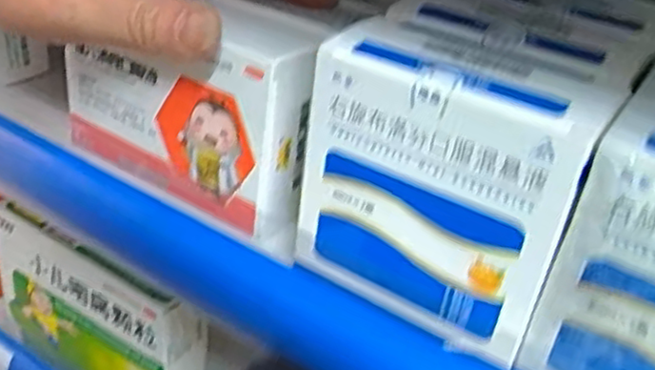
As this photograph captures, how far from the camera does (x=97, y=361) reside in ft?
1.347

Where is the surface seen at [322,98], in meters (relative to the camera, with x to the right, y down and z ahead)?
(-0.002, -0.030, 0.226)

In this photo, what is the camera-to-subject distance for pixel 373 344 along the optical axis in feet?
0.806

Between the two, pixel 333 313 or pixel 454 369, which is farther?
pixel 333 313

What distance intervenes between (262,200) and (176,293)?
0.214 feet

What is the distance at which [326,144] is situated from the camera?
231mm

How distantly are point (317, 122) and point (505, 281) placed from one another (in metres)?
0.082

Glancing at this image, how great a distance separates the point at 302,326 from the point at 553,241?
10.6cm

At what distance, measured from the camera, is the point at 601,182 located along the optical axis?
0.183m

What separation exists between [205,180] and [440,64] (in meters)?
0.120

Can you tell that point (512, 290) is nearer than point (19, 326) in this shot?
Yes

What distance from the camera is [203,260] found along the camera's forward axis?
11.18 inches

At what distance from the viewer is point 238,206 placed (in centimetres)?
28.0

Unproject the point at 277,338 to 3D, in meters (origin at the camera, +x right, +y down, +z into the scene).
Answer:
(-0.020, 0.062, 0.265)

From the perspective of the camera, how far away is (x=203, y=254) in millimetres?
284

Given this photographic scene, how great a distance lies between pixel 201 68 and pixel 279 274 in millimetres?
88

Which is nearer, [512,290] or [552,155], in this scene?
[552,155]

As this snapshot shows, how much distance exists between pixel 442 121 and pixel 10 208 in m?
0.324

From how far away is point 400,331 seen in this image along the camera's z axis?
0.791 feet

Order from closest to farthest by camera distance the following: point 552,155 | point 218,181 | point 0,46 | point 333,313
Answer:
point 552,155 < point 333,313 < point 218,181 < point 0,46

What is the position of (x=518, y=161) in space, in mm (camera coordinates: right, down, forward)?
(55, -7, 193)

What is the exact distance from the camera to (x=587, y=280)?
19.6cm

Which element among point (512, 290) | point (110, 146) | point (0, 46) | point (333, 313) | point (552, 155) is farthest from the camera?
point (0, 46)
